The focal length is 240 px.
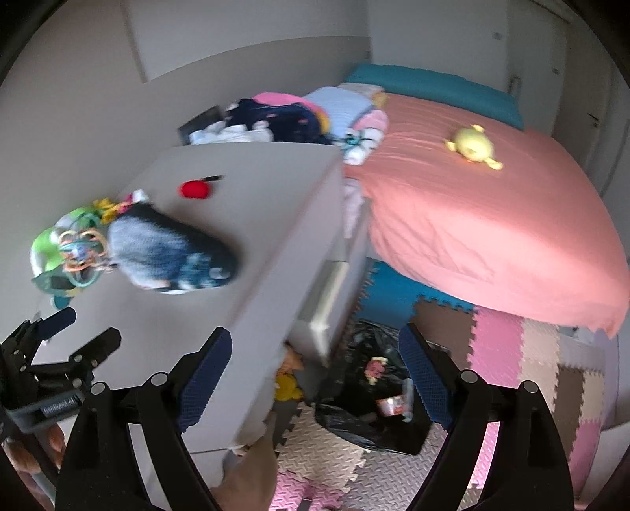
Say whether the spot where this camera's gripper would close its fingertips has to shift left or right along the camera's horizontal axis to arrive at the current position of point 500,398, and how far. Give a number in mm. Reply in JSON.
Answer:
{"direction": "right", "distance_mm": 69}

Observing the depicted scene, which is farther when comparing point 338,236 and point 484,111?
point 484,111

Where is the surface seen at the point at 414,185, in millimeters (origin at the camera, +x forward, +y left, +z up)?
(719, -330, 263)

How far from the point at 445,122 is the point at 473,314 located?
1.036 meters

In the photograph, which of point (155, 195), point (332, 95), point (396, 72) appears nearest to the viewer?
point (155, 195)

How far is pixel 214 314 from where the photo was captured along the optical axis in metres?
0.215

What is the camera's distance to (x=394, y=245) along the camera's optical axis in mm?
842

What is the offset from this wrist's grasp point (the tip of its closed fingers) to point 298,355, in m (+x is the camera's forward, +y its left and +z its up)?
(0.713, 0.059, -0.294)

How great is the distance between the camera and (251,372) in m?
0.283

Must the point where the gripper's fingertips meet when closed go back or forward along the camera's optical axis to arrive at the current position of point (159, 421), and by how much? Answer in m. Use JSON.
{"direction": "back", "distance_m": 0.081}

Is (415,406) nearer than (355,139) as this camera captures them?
Yes

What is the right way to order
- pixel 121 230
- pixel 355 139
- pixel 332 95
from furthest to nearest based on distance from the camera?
pixel 332 95, pixel 355 139, pixel 121 230

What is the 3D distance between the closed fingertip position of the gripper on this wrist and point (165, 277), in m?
0.169

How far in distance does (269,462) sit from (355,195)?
2.913ft

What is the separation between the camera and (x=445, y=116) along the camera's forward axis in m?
1.102

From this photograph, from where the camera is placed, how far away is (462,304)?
916mm

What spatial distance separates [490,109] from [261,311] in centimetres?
197.2

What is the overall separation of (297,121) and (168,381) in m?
0.639

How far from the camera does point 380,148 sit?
2.808 feet

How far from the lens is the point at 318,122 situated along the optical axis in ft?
1.901

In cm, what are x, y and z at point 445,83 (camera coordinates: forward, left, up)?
(120.2, -96.2, 133.4)

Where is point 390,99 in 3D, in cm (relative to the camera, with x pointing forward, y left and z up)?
(128.2, -50.9, 110.5)

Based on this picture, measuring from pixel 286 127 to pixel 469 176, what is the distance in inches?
26.99

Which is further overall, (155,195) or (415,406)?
(415,406)

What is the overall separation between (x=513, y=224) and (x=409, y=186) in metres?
0.396

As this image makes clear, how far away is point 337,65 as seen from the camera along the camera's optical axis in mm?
1245

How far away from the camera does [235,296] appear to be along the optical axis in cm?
22.5
